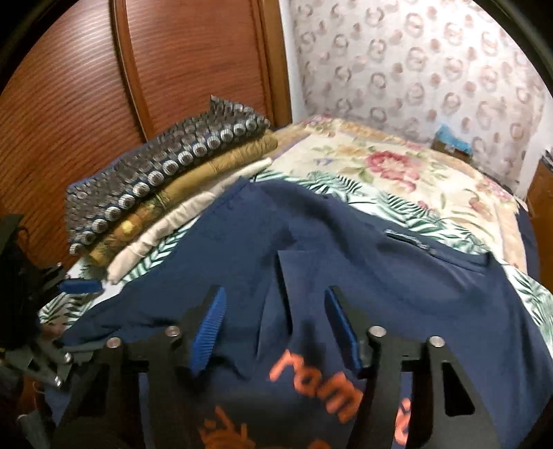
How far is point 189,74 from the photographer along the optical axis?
61.5 centimetres

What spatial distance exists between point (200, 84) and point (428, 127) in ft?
4.430

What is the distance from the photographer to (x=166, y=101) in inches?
23.84

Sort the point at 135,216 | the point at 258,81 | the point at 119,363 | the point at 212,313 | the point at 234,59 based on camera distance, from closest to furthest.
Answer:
the point at 119,363
the point at 212,313
the point at 135,216
the point at 234,59
the point at 258,81

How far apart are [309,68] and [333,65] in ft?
0.638

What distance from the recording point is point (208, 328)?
0.082m

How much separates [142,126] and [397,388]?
2.769 feet

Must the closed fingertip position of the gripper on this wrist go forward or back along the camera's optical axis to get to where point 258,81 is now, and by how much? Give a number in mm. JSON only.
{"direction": "forward", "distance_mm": 758}

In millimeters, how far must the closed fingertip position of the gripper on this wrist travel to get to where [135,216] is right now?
180

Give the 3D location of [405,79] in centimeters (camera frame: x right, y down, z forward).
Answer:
(82.7, -99.8, 92.4)

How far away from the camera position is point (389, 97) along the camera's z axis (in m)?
1.083

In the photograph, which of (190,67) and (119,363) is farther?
(190,67)

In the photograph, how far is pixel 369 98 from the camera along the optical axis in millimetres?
1179

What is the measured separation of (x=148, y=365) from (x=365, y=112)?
1.662 meters

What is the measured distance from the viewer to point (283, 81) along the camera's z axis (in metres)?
0.998

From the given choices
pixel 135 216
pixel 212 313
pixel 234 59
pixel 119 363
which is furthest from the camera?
pixel 234 59

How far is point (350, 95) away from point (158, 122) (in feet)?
4.198

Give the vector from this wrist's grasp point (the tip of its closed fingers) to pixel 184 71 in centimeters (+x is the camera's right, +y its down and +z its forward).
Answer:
(-34.3, -65.8, 46.0)

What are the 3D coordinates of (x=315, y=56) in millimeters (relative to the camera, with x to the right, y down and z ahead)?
(292, -1321, 1169)

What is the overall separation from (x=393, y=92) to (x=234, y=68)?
3.340ft

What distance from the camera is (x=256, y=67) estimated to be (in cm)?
82.6

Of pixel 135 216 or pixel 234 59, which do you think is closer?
pixel 135 216

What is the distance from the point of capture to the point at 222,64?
691 millimetres

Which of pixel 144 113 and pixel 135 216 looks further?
pixel 144 113

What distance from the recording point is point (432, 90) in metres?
0.861

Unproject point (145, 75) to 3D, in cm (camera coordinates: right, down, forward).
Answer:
(-43.8, -54.2, 47.8)

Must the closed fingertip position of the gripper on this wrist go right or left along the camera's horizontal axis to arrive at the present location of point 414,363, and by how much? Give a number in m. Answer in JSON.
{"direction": "right", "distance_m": 0.049}
